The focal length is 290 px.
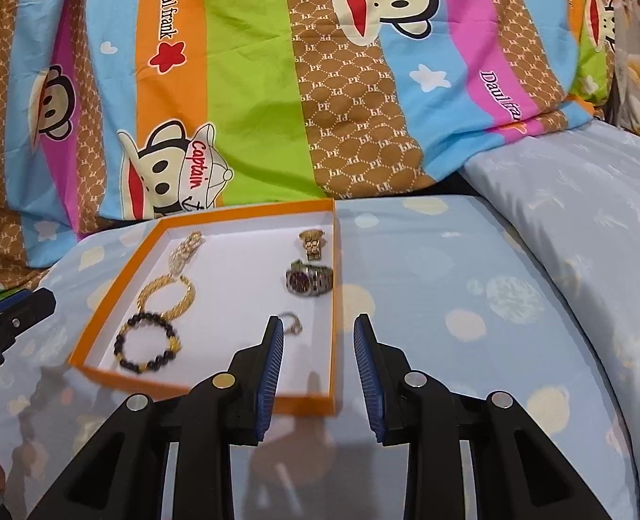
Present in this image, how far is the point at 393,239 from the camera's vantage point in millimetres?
273

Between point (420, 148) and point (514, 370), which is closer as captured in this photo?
point (514, 370)

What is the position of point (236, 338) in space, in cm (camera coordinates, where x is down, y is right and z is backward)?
(5.9, -6.3, -20.8)

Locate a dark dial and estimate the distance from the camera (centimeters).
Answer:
[303, 280], 23.0 centimeters

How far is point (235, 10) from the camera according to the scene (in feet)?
1.140

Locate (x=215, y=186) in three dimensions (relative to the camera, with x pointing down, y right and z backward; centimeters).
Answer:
(-10.9, -15.5, -40.7)

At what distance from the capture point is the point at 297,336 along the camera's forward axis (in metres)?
0.205

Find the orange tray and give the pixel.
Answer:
(333, 266)

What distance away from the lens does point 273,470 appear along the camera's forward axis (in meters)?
0.130

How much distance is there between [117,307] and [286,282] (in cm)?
16.7

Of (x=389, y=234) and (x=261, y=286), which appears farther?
(x=389, y=234)

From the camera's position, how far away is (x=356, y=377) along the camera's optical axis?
0.172 metres

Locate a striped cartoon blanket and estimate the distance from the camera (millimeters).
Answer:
(245,77), 377 millimeters

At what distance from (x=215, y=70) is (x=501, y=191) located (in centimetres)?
44.6

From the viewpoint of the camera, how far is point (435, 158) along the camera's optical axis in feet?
1.091

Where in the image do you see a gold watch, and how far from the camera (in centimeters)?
(312, 243), 26.6 centimeters

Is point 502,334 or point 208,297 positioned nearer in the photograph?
point 502,334

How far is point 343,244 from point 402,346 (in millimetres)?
123

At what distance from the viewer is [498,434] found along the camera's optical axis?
5.2 cm

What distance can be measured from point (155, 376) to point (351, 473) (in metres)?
0.155

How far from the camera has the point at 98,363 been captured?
188mm
